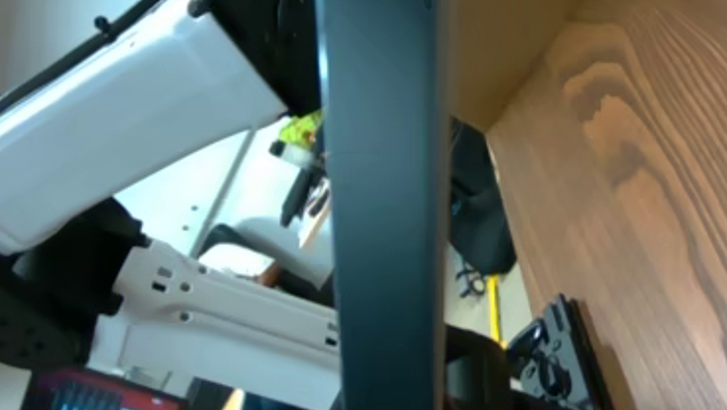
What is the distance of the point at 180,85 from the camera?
9.76 inches

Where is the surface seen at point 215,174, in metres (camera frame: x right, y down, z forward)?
(-0.691, -0.148, 3.055)

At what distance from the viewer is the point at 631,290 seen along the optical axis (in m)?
0.510

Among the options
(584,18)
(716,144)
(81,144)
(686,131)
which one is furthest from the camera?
(584,18)

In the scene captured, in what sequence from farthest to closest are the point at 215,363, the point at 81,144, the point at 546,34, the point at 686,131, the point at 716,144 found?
the point at 546,34, the point at 686,131, the point at 716,144, the point at 215,363, the point at 81,144

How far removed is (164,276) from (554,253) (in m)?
0.404

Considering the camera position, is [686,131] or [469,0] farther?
[469,0]

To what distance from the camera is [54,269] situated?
346 millimetres

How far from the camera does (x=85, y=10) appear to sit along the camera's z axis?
253.1 centimetres

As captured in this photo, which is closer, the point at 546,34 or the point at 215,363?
the point at 215,363

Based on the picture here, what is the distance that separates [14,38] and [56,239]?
2651 mm

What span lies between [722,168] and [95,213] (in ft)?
1.421

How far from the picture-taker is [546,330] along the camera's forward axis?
55.3cm

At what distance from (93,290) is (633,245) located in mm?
411

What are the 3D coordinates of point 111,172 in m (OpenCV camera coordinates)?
(-0.110, -0.015, 0.287)

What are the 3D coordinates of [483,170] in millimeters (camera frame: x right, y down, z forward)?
(400, -116, 2095)

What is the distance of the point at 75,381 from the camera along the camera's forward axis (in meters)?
1.486

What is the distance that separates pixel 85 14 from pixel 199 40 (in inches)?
103.28

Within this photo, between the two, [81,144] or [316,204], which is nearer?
[81,144]

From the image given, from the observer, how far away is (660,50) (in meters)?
0.599

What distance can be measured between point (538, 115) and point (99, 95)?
0.632 m

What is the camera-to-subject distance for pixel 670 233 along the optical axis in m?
0.492

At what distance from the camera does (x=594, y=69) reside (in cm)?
70.8
